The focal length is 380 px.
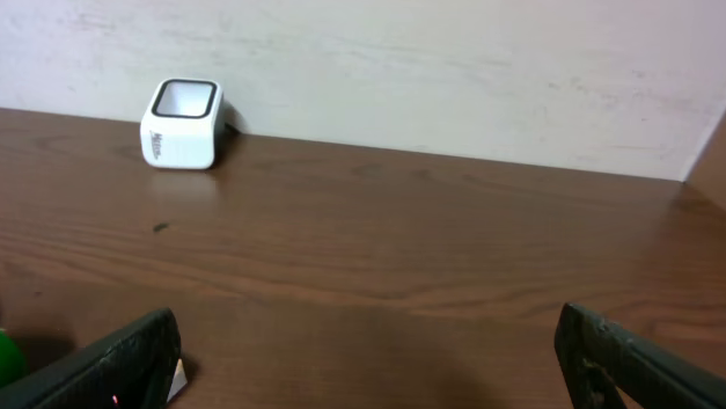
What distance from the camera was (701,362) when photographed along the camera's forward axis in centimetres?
30.8

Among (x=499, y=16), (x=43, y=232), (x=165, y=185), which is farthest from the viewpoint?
(x=499, y=16)

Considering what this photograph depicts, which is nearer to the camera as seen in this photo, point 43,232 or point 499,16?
point 43,232

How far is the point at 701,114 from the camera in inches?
22.69

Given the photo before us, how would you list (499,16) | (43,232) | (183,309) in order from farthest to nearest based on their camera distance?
(499,16), (43,232), (183,309)

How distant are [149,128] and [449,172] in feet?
1.34

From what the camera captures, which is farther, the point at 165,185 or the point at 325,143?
the point at 325,143

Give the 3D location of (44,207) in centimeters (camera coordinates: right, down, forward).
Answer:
(-33.3, 0.4, 38.6)

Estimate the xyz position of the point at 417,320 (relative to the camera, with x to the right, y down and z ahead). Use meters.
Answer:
(0.045, 0.096, 0.314)

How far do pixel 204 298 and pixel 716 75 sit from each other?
740 millimetres

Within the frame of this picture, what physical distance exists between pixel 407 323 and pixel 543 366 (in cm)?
10.7

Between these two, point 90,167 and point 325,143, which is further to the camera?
point 325,143

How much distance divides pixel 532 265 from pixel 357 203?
0.21m

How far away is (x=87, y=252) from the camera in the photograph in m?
0.34

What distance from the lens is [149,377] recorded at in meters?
0.09

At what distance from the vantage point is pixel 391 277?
35.5cm

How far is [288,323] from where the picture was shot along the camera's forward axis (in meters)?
0.30

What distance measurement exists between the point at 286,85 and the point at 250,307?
375 millimetres

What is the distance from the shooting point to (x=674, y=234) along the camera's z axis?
0.48m

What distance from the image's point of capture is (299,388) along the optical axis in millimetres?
251

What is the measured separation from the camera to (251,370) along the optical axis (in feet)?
0.85

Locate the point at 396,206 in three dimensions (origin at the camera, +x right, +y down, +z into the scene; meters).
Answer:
(0.041, 0.003, 0.463)

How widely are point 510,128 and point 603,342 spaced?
0.57 meters
